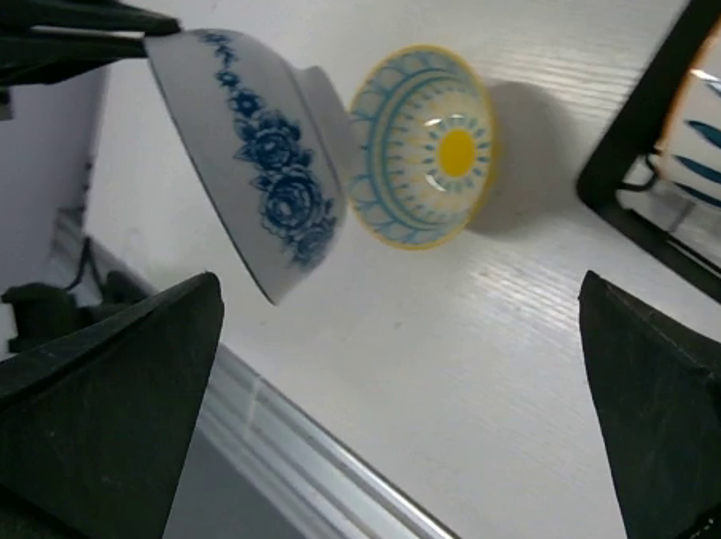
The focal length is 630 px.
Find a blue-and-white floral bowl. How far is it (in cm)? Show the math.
Pixel: (265, 127)
Edge pixels: (219, 31), (324, 254)
Apparent size = sqrt((324 - 219)^2 + (254 - 31)^2) = 246 px
Physical size: about 9.3 cm
Distance from the camera = focal length * physical size / apparent size = 630 * 9.3 / 246 = 23.8 cm
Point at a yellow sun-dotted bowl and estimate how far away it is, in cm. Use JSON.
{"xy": [424, 123], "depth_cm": 42.1}
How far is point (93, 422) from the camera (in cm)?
9.3
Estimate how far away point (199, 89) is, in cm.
21.4
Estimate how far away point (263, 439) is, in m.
0.543
